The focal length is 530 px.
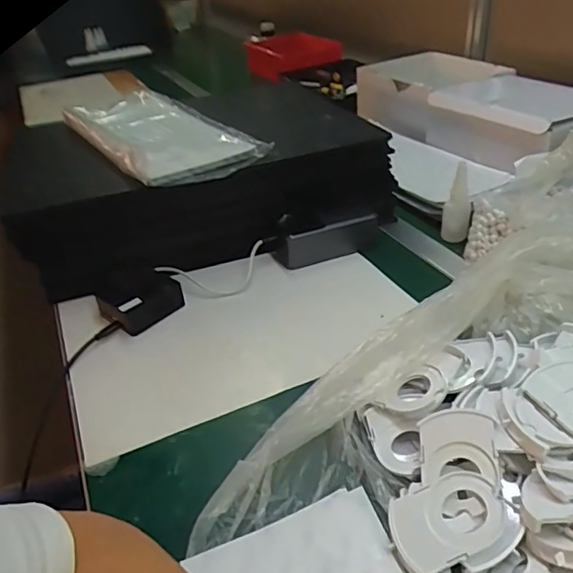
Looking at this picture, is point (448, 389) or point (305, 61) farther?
point (305, 61)

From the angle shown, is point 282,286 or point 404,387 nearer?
point 404,387

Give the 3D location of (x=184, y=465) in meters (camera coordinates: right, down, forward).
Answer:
(-0.085, 0.150, 0.443)

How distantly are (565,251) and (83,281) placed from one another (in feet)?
1.633

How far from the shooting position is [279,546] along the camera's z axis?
0.371 meters

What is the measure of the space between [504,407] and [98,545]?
0.298 m

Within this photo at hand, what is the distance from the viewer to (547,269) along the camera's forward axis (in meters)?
0.500

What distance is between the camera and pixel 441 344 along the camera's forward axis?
46.0 cm

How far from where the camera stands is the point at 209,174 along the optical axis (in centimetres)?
60.6

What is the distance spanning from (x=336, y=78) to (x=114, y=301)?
1.062 m

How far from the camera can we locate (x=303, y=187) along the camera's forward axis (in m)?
0.697

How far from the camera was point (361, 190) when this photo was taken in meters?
0.734

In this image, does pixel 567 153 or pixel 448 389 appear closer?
pixel 448 389

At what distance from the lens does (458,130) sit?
0.872m

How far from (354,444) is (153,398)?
0.800ft

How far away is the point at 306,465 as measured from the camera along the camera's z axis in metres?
0.428

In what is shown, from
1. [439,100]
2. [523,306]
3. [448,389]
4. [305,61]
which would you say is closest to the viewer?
[448,389]

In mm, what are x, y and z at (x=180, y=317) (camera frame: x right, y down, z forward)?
(-123, 35, 607)

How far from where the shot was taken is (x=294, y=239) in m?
0.649

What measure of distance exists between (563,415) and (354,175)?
0.437m

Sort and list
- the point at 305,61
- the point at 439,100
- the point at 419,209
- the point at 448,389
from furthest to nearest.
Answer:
the point at 305,61 → the point at 439,100 → the point at 419,209 → the point at 448,389

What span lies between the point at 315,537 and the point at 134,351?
0.299 m

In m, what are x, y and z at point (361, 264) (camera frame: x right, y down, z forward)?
(0.097, -0.028, 0.685)
